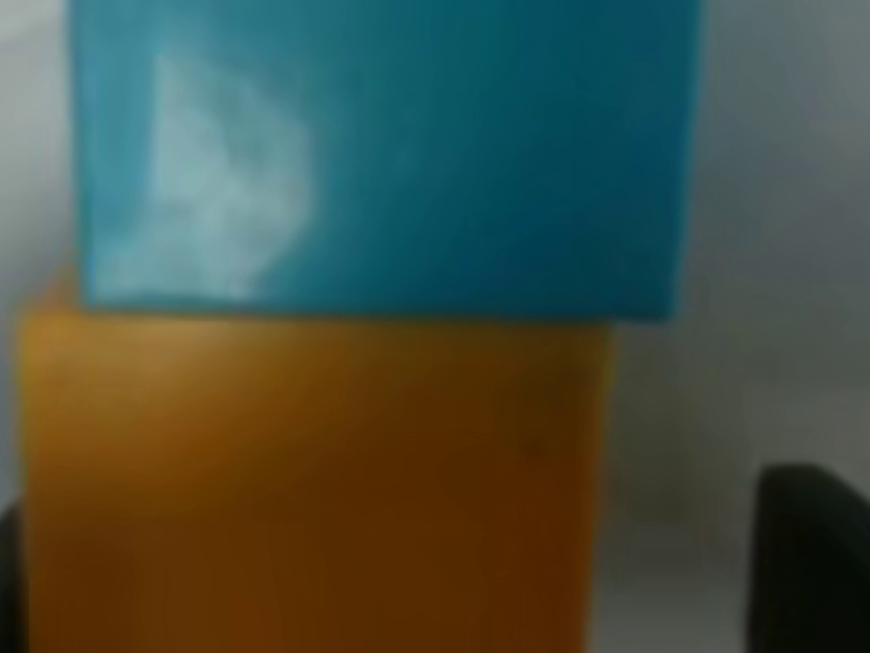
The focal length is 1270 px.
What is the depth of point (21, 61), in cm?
12.6
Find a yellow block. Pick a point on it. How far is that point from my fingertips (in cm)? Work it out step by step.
Where the fingertips would meet: at (393, 539), depth ~ 12.0 cm
Yellow block: at (295, 518), depth ~ 9.7 cm
Forward = object depth - fingertip depth = 9.7 - 12.0 = -2.3 cm
Right of the fingertips ~ -0.8 cm
Down from the fingertips ~ -0.7 cm
Straight-line distance = sqrt(forward**2 + right**2 + down**2) = sqrt((-2.3)**2 + (-0.8)**2 + (-0.7)**2) = 2.5 cm
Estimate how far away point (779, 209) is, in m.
0.123
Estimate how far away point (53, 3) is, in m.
0.124
